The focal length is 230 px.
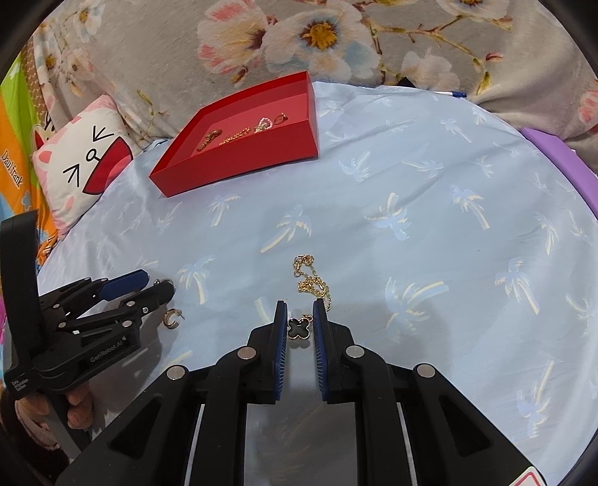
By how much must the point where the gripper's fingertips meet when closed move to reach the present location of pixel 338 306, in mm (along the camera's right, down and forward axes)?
(23, -1, 16)

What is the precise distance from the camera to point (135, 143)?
533 millimetres

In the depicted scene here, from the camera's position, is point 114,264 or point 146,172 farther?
point 146,172

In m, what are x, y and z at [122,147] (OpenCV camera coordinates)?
(-0.513, -0.299, 0.465)

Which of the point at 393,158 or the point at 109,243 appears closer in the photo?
the point at 393,158

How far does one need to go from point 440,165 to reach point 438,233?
0.111 m

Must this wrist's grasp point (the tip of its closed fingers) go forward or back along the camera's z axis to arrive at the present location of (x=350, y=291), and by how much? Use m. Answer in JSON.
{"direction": "forward", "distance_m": 0.021}

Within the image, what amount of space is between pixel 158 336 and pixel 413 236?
223 millimetres

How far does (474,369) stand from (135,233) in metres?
0.393

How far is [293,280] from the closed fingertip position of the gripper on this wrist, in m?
0.040

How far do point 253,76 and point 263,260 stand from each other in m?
0.447

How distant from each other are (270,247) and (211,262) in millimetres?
56

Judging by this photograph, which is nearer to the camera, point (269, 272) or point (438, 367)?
point (438, 367)

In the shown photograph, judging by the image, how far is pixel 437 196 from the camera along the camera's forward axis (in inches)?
7.29

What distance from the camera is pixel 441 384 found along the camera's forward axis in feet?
0.185

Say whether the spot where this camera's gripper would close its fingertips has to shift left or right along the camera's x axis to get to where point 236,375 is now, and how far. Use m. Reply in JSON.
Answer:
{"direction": "left", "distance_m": 0.022}

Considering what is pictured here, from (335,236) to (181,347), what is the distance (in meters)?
0.150

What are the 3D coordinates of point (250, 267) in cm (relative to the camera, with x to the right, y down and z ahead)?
(-4.0, 1.3, 18.3)

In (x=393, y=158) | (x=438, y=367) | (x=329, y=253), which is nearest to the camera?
(x=438, y=367)

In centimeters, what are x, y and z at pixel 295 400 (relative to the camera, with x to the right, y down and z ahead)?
(-0.3, 8.4, 11.2)

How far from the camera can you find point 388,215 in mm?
185

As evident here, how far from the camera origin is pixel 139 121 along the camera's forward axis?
0.495 meters

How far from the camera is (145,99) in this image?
1.398 feet

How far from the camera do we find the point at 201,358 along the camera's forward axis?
139 mm

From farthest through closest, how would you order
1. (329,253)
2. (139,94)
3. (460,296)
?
(139,94) → (329,253) → (460,296)

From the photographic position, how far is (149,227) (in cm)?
26.8

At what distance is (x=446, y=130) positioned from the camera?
24.4 centimetres
